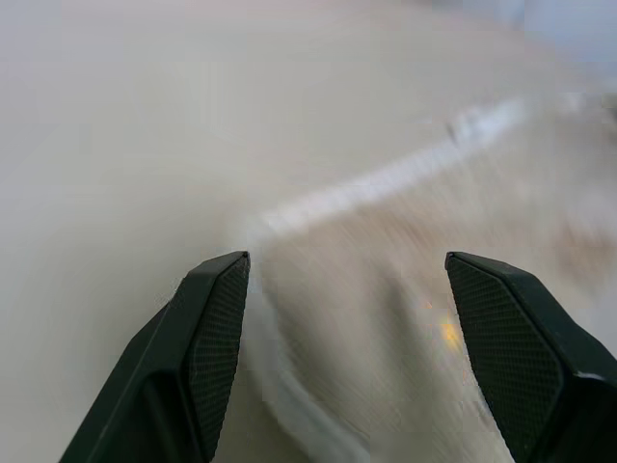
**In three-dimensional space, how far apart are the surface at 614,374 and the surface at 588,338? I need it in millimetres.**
7

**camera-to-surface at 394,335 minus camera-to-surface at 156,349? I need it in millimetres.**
57

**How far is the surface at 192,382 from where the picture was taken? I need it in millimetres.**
61

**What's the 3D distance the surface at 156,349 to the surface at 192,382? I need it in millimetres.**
8

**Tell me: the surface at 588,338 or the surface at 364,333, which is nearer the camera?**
surface at 588,338

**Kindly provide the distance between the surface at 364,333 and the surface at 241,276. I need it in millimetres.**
45

